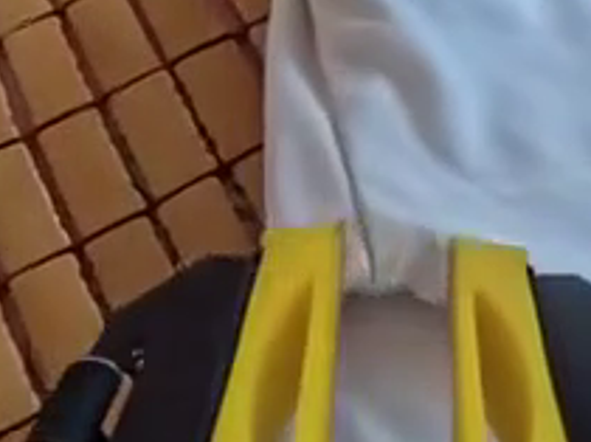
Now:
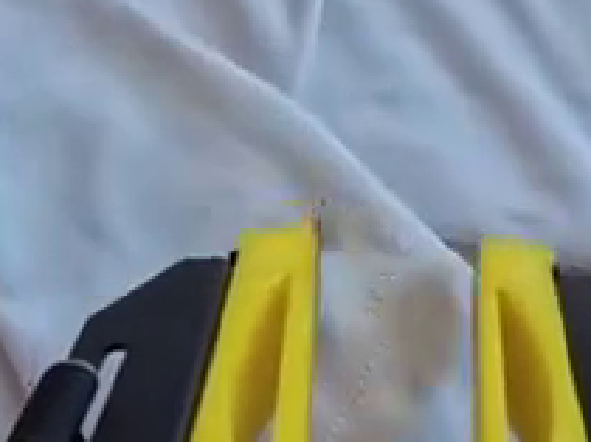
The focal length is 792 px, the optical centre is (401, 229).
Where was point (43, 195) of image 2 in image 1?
out of view
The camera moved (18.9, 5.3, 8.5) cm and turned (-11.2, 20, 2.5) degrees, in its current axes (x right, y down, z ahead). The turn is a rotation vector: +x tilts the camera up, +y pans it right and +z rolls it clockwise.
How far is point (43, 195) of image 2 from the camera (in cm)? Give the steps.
In image 1: out of view, so can't triangulate
Depth ≈ 16.8 cm
